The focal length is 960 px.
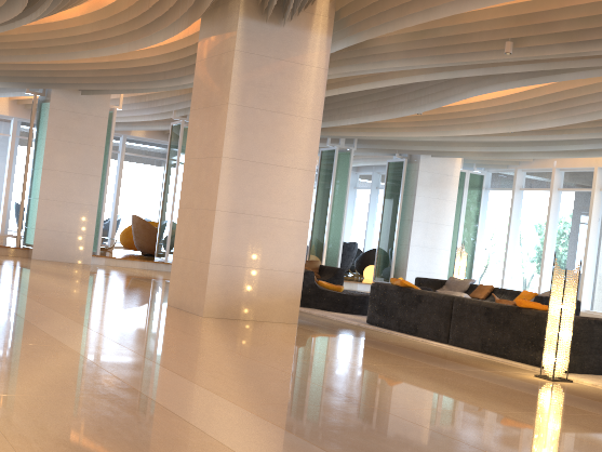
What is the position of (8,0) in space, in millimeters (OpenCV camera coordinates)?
(-3978, -3057, 12987)

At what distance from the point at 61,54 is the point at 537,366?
966cm

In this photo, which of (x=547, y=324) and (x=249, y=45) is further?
(x=249, y=45)

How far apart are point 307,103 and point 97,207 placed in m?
10.4

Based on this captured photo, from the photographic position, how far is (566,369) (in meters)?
8.97

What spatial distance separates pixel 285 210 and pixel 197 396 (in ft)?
19.5

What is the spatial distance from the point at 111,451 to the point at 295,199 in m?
7.64

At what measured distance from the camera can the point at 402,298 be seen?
39.8ft

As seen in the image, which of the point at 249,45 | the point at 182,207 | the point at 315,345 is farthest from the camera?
the point at 182,207

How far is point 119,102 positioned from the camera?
2083 cm

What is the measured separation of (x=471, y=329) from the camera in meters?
10.8

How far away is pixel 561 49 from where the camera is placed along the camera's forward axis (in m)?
11.1

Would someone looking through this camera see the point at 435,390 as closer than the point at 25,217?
Yes

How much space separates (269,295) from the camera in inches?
452

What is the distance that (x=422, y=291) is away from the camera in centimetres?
1182

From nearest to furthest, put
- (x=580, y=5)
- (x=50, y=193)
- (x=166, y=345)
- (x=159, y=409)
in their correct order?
(x=159, y=409) → (x=166, y=345) → (x=580, y=5) → (x=50, y=193)

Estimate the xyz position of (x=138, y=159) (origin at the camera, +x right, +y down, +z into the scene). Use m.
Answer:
(-4.84, -1.98, 28.52)

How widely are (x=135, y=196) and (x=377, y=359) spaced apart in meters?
20.5

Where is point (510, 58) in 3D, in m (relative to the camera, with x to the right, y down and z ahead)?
(2.56, -2.04, 11.83)

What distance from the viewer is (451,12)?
9.96 metres

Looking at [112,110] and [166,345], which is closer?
[166,345]

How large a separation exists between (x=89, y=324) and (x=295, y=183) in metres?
3.63

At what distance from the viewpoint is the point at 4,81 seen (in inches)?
784
